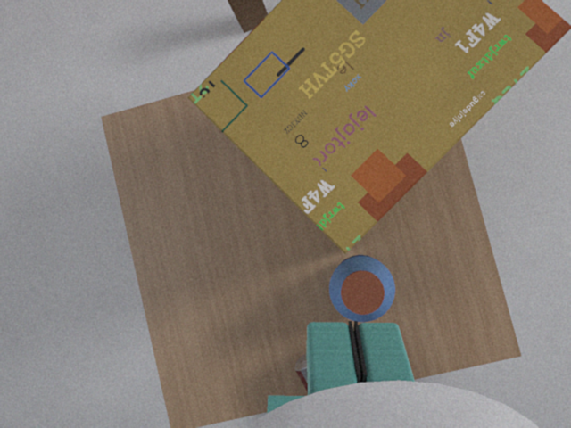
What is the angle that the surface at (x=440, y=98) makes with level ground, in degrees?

0

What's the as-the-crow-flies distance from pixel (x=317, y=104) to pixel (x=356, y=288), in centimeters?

17.9

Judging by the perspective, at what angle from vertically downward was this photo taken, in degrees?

8

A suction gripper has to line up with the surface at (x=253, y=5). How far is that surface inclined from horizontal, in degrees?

90

